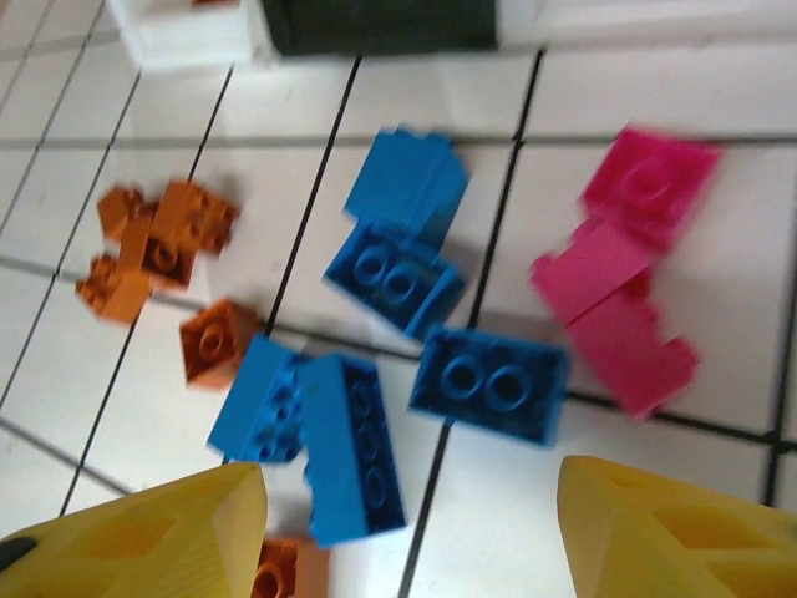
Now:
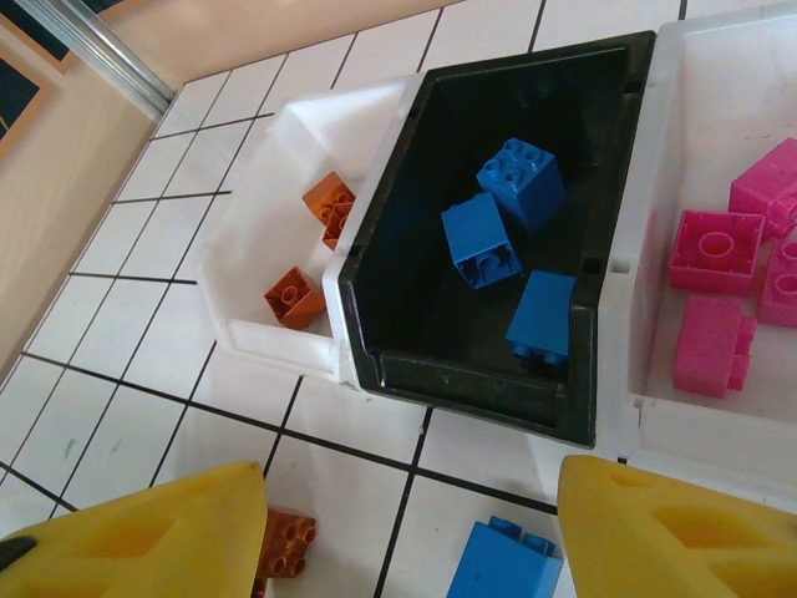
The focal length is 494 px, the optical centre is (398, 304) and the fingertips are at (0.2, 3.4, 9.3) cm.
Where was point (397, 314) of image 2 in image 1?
out of view
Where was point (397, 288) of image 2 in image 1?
out of view
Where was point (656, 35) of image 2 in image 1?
out of view
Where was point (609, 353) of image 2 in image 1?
out of view
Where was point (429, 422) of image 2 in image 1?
[351, 88]
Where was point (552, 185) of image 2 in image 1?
out of view
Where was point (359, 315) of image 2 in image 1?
out of view
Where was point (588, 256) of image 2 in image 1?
out of view
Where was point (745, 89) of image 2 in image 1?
out of view
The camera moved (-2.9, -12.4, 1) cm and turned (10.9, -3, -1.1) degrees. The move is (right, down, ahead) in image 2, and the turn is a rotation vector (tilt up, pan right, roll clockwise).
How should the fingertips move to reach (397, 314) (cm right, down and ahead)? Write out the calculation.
In image 1: out of view, so can't triangulate
Depth by eye ≈ 26.7 cm
Right of the camera = (x − centre x) × depth ÷ focal length = (397 − 398) × 26.7 ÷ 494 = -0.1 cm
Down from the camera = (y − centre y) × depth ÷ focal length = (314 − 304) × 26.7 ÷ 494 = 0.5 cm
Offset = (right, down, depth) − fingertips = (-0.1, 0.5, 26.7) − (0.2, 3.4, 9.3) = (-0.3, -2.9, 17.4) cm
Between the fingers? no
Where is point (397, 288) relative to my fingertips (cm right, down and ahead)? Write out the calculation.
In image 1: out of view, so can't triangulate
Depth by eye ≈ 26.5 cm
Right of the camera = (x − centre x) × depth ÷ focal length = (397 − 398) × 26.5 ÷ 494 = -0.1 cm
Down from the camera = (y − centre y) × depth ÷ focal length = (288 − 304) × 26.5 ÷ 494 = -0.9 cm
Offset = (right, down, depth) − fingertips = (-0.1, -0.9, 26.5) − (0.2, 3.4, 9.3) = (-0.3, -4.3, 17.2) cm
Between the fingers? no
